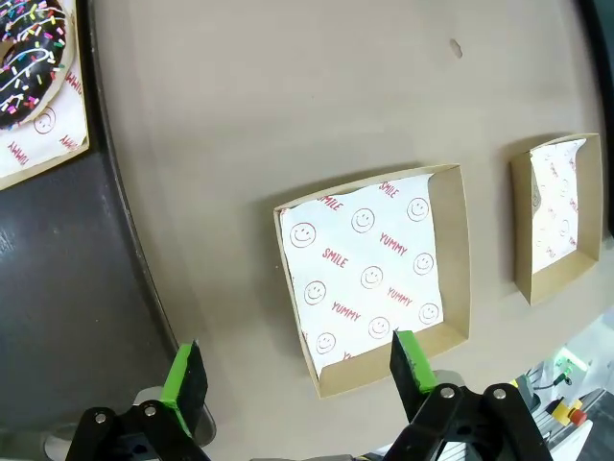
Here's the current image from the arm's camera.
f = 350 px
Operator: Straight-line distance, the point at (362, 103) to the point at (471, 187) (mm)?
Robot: 114 millimeters
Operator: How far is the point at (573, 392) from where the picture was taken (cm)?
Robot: 54.5 centimeters
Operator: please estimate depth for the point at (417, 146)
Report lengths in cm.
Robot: 23.9 centimeters
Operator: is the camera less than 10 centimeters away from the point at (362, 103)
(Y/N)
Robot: N
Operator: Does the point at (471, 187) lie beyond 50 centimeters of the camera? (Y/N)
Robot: N
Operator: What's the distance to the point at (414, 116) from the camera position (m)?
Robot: 0.233 meters
